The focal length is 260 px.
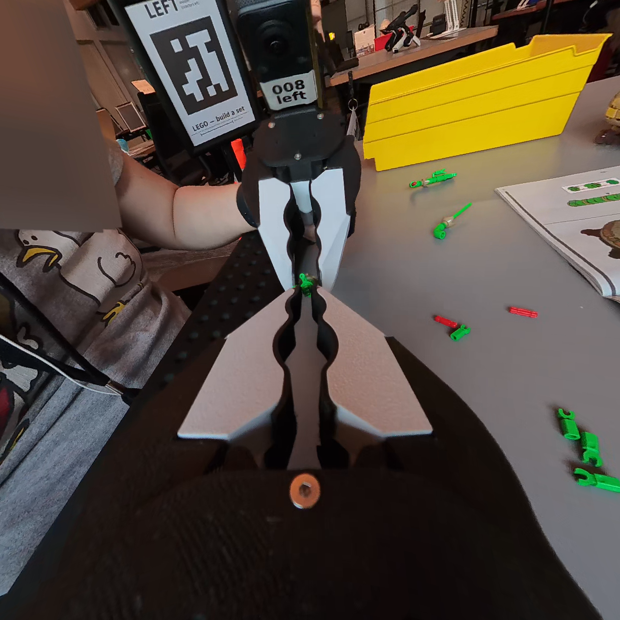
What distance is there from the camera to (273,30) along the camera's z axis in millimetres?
148

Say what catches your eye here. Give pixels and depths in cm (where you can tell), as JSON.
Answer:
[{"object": "yellow bin", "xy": [470, 110], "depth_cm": 37.7}, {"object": "green stem", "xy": [306, 285]}]

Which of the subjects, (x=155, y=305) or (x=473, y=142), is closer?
(x=155, y=305)

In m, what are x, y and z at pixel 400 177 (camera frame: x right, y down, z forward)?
(0.146, -0.214, 0.421)

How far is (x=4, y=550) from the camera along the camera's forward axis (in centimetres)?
19.7

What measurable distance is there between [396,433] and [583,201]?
0.350 m

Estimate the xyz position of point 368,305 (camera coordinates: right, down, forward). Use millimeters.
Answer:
(52, -4, 233)

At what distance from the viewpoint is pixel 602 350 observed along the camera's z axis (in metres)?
0.157

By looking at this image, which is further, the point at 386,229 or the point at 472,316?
the point at 386,229

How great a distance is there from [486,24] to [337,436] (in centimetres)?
657.5

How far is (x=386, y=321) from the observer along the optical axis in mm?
216

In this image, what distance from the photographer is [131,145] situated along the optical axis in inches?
161.71

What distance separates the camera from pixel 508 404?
0.490 feet

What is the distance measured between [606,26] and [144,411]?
15.929ft

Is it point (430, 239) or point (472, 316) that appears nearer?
point (472, 316)

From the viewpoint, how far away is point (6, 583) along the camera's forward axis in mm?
214

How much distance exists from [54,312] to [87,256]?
67 millimetres

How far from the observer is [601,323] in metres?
0.169
